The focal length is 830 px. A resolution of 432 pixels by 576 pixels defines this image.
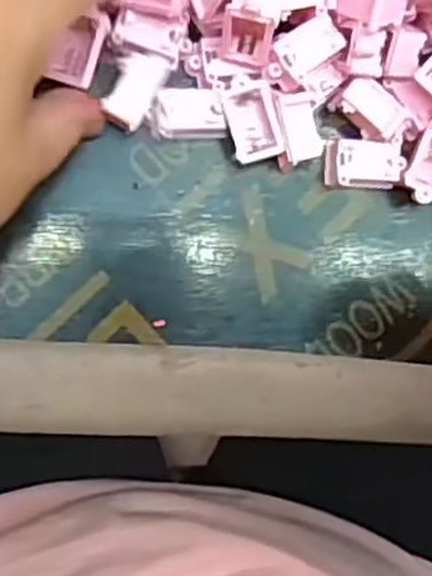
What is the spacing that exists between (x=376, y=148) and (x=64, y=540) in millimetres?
209

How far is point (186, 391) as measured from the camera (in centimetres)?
29.8

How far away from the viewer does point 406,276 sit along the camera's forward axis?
0.32 metres

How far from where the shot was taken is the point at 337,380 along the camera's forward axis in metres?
0.31

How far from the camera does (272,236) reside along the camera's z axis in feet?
1.03

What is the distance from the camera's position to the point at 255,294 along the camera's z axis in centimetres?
31.4

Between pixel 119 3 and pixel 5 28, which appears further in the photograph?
pixel 119 3

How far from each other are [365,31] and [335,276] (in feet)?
0.30

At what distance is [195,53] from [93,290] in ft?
0.31

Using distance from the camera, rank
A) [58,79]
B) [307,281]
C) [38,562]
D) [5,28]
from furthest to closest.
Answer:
[38,562] → [307,281] → [58,79] → [5,28]

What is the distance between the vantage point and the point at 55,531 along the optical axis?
1.193 feet

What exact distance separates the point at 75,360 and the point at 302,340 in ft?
0.28

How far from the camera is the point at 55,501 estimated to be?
0.38m

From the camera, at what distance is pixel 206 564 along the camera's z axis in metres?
0.34

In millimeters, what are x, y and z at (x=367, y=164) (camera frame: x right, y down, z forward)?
(56, -46, 309)

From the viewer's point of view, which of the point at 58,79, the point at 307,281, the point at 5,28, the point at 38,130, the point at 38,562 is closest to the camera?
the point at 5,28

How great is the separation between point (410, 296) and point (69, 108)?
0.487ft

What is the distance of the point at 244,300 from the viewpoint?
31.4 cm

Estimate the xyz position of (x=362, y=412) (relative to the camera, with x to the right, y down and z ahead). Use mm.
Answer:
(54, 46, 308)

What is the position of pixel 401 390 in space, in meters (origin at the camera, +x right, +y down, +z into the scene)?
(0.068, 0.038, 0.307)

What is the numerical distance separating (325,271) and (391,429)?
63 mm

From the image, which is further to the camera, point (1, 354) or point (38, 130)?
point (1, 354)

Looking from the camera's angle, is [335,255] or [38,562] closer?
[335,255]
